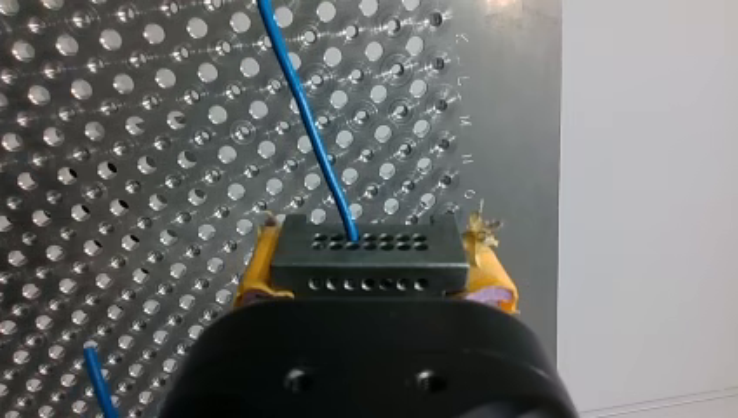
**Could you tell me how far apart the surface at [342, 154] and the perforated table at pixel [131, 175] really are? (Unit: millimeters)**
approximately 114 mm

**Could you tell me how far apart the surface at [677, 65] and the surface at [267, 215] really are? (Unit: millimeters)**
approximately 288 mm

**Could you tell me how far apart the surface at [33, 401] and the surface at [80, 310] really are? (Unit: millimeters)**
approximately 72 mm

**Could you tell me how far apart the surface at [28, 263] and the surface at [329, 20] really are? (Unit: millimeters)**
approximately 204 mm

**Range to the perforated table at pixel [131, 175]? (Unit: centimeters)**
approximately 28.3 cm

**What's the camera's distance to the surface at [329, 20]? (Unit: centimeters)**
approximately 27.3 cm

